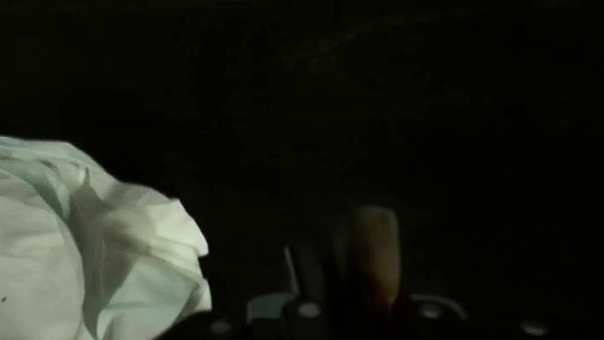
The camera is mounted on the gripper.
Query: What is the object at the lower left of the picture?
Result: White tissue or thin cloth
Query: Is it the spot at pixel column 268, row 278 or the crumpled white tissue at column 10, row 260 that's farther from the camera?
Result: spot at pixel column 268, row 278
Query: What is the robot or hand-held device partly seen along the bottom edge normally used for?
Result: It is normally used for gripping and picking up objects.
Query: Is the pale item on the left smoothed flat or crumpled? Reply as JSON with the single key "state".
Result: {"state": "crumpled"}
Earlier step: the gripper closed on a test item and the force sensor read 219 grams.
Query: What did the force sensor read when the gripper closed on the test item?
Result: 219 grams
